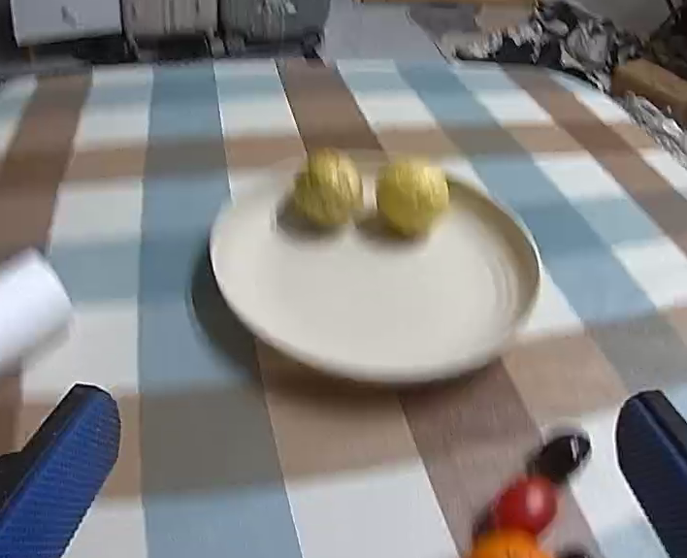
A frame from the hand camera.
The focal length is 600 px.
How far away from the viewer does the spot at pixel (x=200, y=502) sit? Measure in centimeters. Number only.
29.0
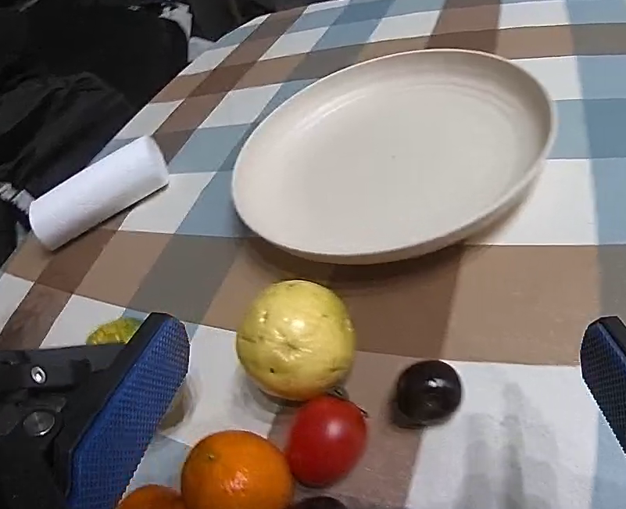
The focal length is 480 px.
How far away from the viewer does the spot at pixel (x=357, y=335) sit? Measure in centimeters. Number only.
22.9
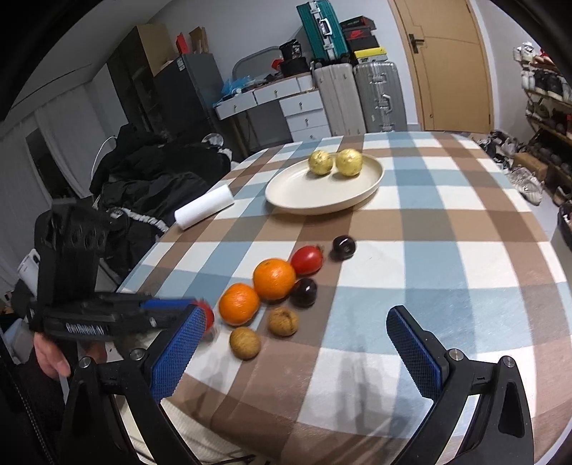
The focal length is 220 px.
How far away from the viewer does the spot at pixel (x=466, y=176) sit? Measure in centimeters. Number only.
28.8
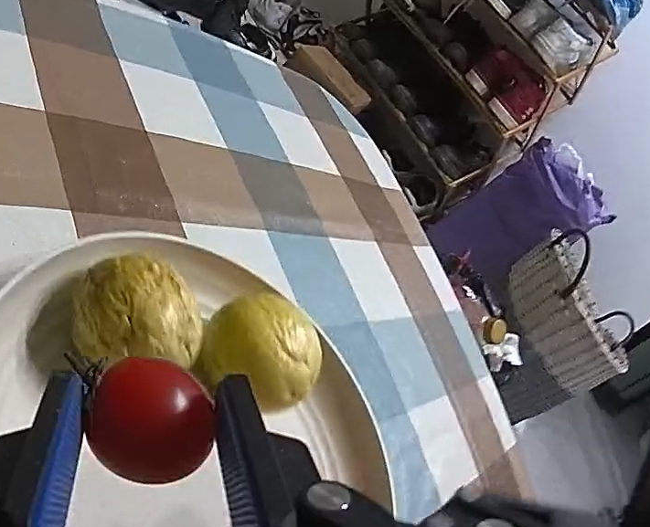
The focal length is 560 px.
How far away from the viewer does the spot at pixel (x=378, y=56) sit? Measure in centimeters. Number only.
192.1
